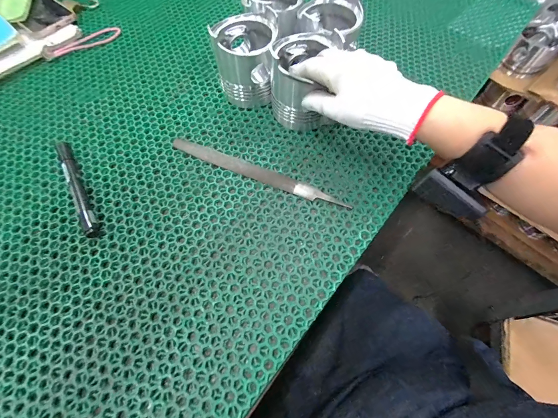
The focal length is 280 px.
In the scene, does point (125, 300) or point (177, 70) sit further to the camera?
point (177, 70)

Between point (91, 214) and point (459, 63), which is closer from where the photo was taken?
point (91, 214)

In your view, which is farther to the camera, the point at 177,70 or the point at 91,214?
the point at 177,70

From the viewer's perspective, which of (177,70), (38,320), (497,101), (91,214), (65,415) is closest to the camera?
(65,415)

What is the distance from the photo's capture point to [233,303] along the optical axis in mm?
284

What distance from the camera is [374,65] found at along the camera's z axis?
0.953 feet

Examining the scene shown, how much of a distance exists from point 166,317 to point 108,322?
0.06 metres

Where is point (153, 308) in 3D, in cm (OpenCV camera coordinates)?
(-12.6, 10.1, 28.1)

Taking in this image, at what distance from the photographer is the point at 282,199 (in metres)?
0.34

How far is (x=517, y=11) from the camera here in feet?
1.66

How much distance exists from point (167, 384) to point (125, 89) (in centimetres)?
39.6

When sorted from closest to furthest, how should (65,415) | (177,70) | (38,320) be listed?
(65,415) < (38,320) < (177,70)

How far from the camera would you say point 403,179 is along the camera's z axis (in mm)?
346

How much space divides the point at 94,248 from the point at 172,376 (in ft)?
0.53

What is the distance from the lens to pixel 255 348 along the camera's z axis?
0.872 ft

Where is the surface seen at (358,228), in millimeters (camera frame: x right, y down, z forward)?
(92, 22, 320)

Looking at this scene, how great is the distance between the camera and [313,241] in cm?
31.3

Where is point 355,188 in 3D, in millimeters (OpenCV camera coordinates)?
(94, -25, 343)

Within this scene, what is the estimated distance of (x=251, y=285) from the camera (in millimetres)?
292

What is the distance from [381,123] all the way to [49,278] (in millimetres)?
377

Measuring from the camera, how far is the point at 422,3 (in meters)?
0.50

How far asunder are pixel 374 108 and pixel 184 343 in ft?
0.97

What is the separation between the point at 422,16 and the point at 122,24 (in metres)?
0.53
